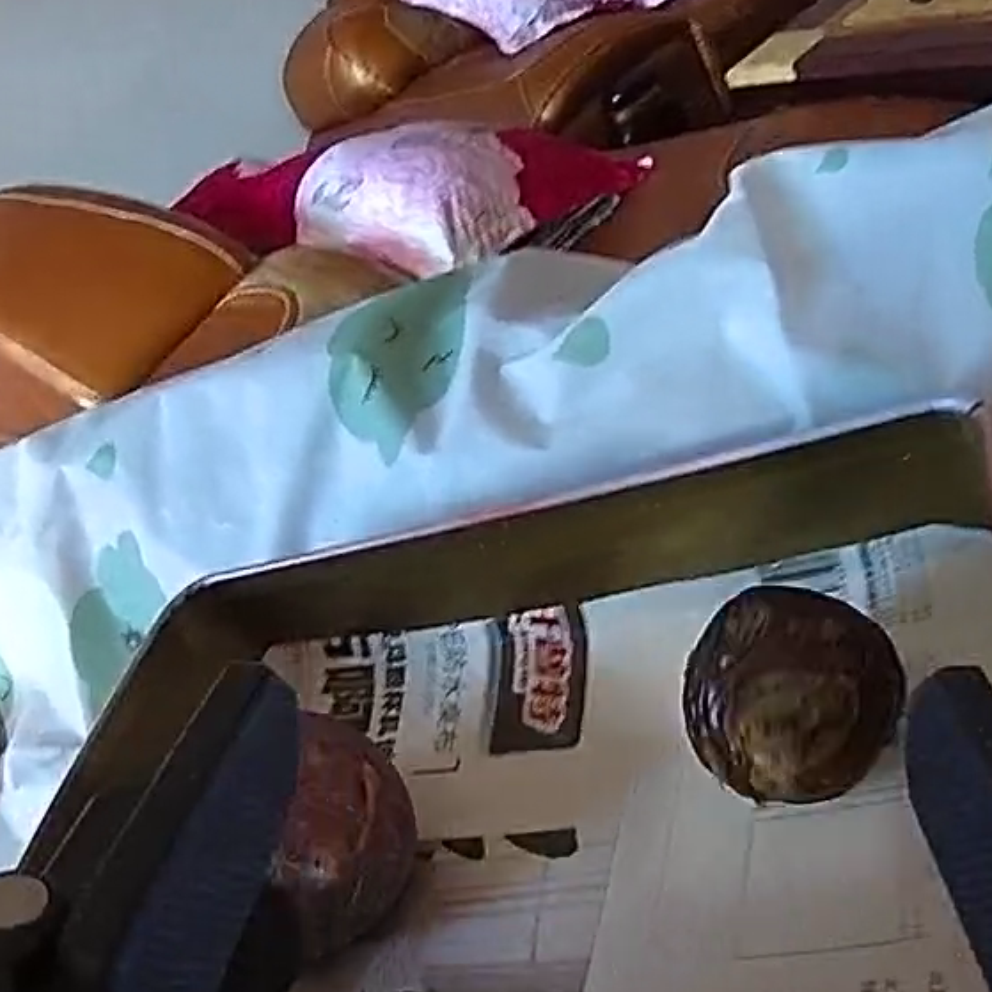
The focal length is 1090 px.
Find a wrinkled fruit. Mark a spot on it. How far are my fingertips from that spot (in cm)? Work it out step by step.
Where the fingertips would meet: pixel (605, 697), depth ≈ 12.9 cm
Wrinkled fruit: pixel (795, 689), depth ≈ 18.5 cm
Forward = object depth - fingertip depth = 18.5 - 12.9 = 5.6 cm
Right of the fingertips ≈ 3.4 cm
Down from the fingertips ≈ 1.5 cm
Straight-line distance = √(forward² + right² + down²) = √(5.6² + 3.4² + 1.5²) = 6.7 cm
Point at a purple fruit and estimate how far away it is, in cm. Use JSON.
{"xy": [343, 852], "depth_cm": 18.6}
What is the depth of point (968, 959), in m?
0.147
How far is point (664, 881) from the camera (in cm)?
18.7
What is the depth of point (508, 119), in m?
1.980
